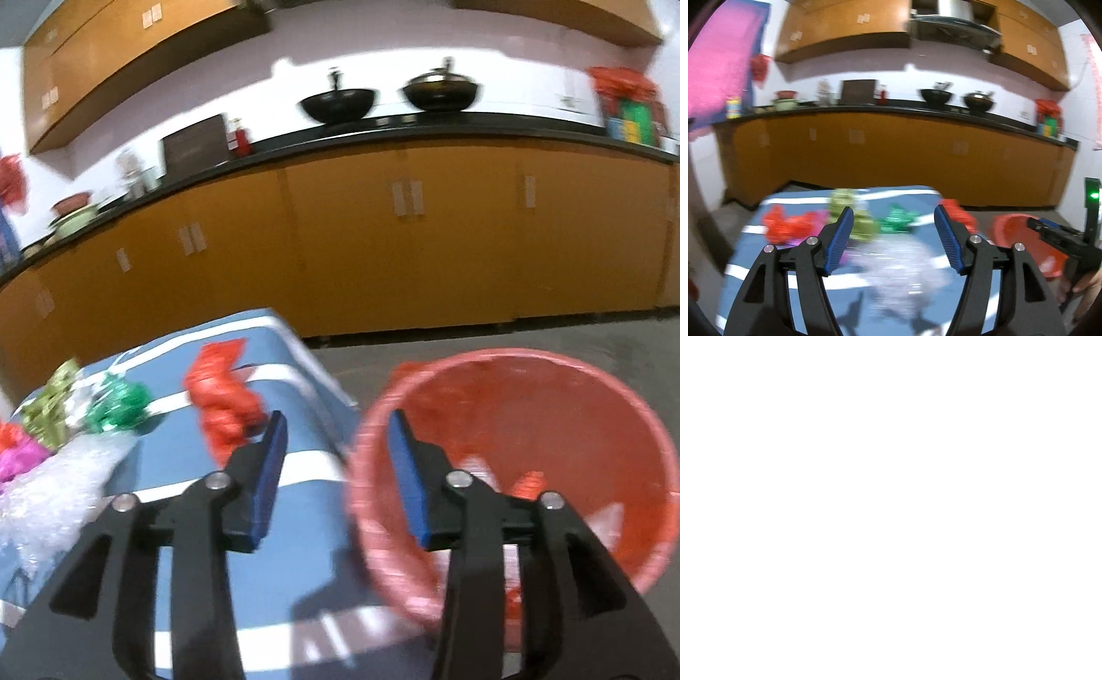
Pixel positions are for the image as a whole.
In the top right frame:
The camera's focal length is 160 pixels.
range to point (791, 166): 1.32 m
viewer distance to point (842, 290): 0.18 m
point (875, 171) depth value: 1.22 m
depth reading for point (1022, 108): 1.33 m
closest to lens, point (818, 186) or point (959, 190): Point (959, 190)
